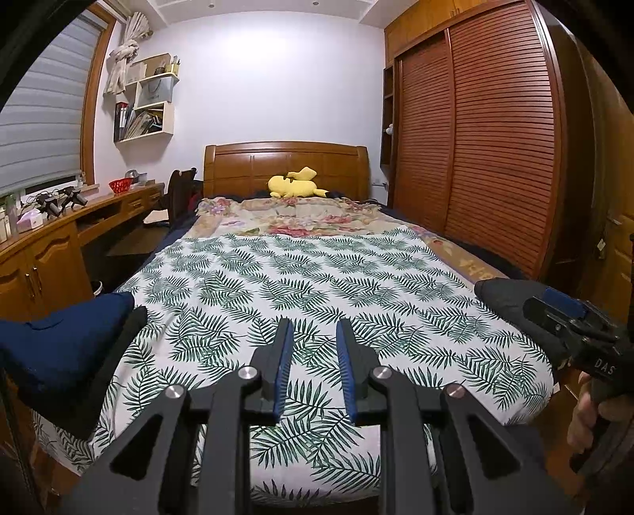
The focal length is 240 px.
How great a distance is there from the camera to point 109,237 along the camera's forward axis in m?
1.154

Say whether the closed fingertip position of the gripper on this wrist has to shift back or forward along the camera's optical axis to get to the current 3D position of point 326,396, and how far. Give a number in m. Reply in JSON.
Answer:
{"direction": "forward", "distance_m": 0.227}

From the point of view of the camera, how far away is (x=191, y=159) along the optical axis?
6.033ft

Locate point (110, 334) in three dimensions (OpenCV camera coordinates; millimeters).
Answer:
(-394, 135, 331)

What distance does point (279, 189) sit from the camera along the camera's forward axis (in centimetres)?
181.1

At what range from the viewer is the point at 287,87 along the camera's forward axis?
5.775 ft

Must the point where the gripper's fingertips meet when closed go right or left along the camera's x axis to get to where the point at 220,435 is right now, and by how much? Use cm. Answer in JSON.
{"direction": "left", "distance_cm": 2.6}

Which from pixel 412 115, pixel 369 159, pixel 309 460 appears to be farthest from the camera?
pixel 369 159

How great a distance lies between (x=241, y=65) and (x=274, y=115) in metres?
0.631

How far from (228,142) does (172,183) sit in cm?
90.5

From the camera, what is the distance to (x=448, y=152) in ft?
3.771

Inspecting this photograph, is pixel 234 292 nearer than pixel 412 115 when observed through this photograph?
Yes

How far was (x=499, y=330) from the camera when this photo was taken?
0.480 metres

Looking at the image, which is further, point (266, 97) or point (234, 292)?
point (266, 97)

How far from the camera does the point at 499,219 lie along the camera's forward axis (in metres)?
0.865

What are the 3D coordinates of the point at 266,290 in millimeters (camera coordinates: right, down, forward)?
(-138, 77, 683)

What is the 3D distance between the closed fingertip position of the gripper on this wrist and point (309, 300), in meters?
0.530

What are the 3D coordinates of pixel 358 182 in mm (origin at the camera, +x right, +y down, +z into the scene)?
(392, -742, 2115)

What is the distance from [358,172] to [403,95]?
33.07 inches

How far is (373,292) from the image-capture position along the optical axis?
2.283ft

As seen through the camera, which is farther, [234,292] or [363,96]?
[363,96]

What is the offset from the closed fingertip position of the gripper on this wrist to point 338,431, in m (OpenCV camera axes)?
(0.034, 0.208, 0.161)

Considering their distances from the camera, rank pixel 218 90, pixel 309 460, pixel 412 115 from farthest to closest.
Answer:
pixel 218 90
pixel 412 115
pixel 309 460

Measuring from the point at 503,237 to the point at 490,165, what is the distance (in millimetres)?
350

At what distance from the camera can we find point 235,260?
83.0 centimetres

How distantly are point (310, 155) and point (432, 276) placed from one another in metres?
1.616

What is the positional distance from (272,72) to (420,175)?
158.8cm
